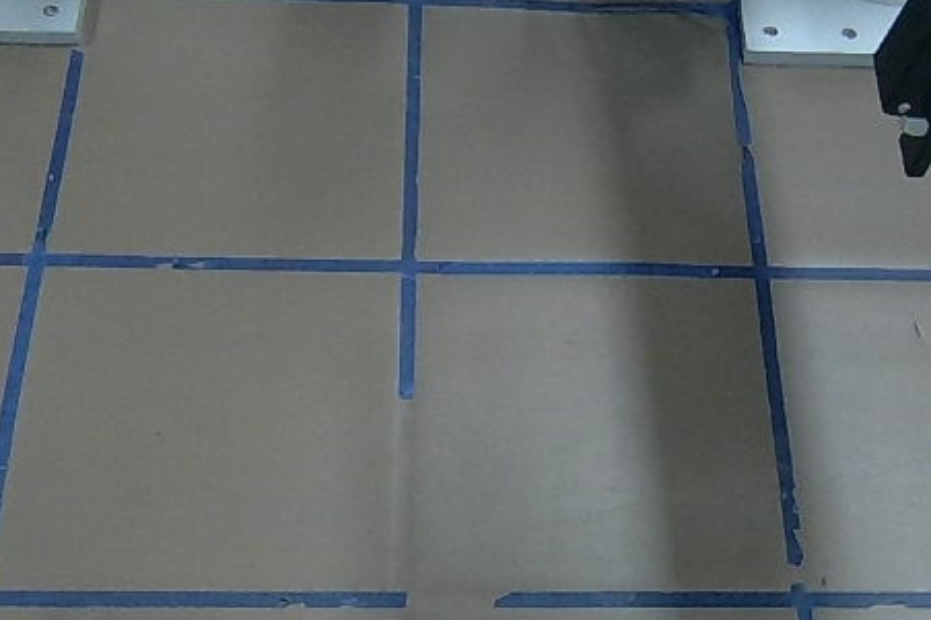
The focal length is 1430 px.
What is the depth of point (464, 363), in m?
0.94
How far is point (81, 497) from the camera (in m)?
0.88
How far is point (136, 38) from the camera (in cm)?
105.4
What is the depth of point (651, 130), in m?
1.04
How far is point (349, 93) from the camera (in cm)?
104.0
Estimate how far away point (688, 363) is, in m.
0.94
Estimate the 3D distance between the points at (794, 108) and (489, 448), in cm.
36.0
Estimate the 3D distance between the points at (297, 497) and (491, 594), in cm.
13.5
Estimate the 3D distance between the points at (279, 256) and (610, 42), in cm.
30.9
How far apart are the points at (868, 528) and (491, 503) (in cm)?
23.5
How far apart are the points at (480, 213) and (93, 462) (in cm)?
30.8
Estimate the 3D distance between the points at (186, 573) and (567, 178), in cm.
38.1
